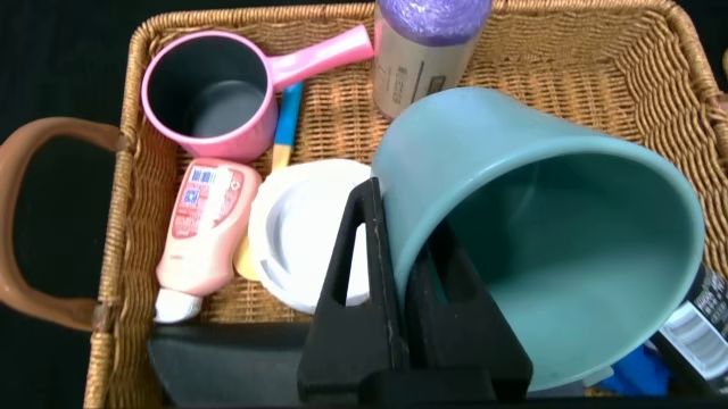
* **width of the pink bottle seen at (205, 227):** 46 mm
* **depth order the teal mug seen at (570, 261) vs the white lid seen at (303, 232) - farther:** the white lid
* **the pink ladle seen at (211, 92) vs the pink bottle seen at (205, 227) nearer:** the pink bottle
